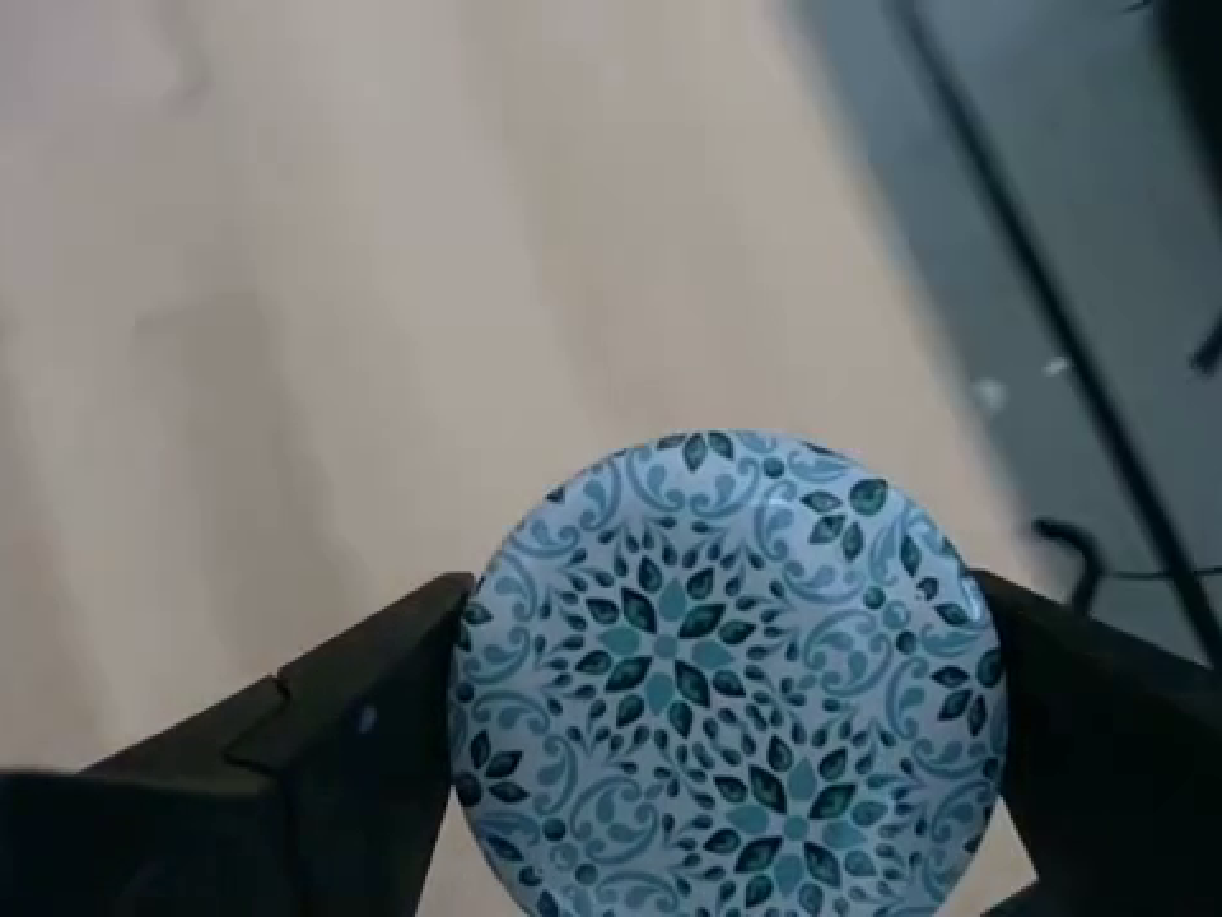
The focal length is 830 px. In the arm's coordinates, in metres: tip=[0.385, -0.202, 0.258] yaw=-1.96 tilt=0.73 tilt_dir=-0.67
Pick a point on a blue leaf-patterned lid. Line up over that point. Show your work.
Blue leaf-patterned lid: at (726, 676)
Going straight down, the gripper lands at: (708, 605)
Offset right in the image ≈ -0.007 m, ignoring height (the point only appears right of the landing spot because of the viewpoint)
Offset up in the image ≈ -0.012 m
Image right, in the arm's axes = (cos(yaw), sin(yaw)) = (cos(-1.96), sin(-1.96)) = (-0.379, -0.925)
Image up, in the arm's axes = (-sin(yaw), cos(yaw)) = (0.925, -0.379)
Move = offset right × image right + offset up × image up = -0.007 × (-0.379, -0.925) + (-0.012) × (0.925, -0.379) = (-0.008, 0.011) m
Target = tip + move = (0.385, -0.202) + (-0.008, 0.011) = (0.377, -0.191) m
Distance to move = √((-0.008)² + 0.011²) = 0.014 m
Lined up before moving (within 0.02 m)? 0.014 < 0.02, so yes
